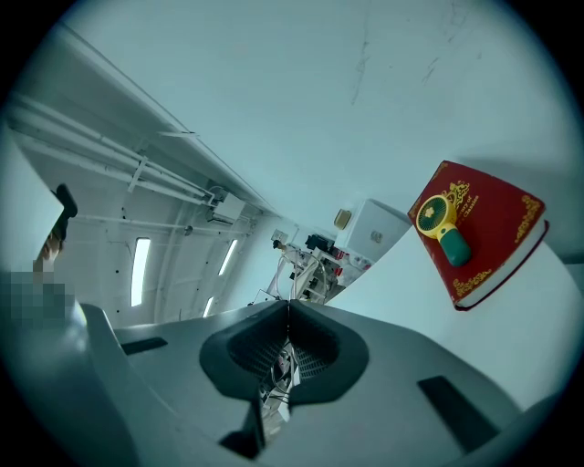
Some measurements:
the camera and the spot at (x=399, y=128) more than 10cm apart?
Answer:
yes
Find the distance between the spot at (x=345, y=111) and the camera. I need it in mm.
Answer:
The camera is 289mm from the spot at (x=345, y=111).
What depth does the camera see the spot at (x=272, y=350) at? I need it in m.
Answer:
0.081m.
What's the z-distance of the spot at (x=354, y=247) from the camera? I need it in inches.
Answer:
26.1in from the camera.
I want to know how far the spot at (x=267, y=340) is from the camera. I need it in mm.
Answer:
Roughly 79mm.
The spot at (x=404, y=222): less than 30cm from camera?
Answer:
no
